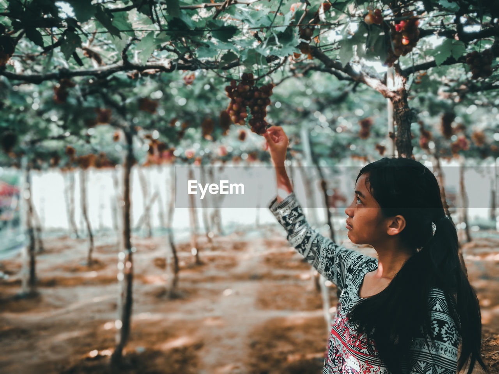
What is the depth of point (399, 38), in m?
1.28
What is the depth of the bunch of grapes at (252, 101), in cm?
147.3
